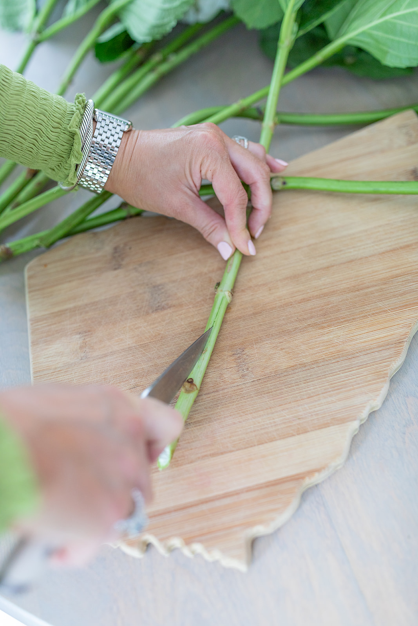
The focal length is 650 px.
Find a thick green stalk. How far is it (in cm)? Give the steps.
Position in the image: (237, 255)
Edges: (165, 466), (293, 0)
Apparent span = √((293 − 165)² + (466 − 0)²) = 483 px
Physical span ≈ 35.4 cm
Distance from the camera = focal length × physical span ÷ apparent span = 650 × 35.4 ÷ 483 = 47.6 cm
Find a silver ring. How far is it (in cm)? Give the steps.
Position in the image: (133, 519)
Edges: (126, 536), (142, 494)
Apparent span = √((142 − 126)² + (536 − 494)²) = 45 px
Physical span ≈ 2.1 cm
Distance from the camera = focal length × physical span ÷ apparent span = 650 × 2.1 ÷ 45 = 30.3 cm
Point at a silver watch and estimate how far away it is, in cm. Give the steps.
Position in the image: (103, 150)
Edges: (90, 190), (114, 115)
Apparent span = √((114 − 90)² + (190 − 115)²) = 79 px
Physical span ≈ 5.8 cm
Distance from the camera = focal length × physical span ÷ apparent span = 650 × 5.8 ÷ 79 = 47.7 cm
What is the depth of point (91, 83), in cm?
64.4
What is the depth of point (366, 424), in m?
0.43
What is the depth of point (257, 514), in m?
0.39
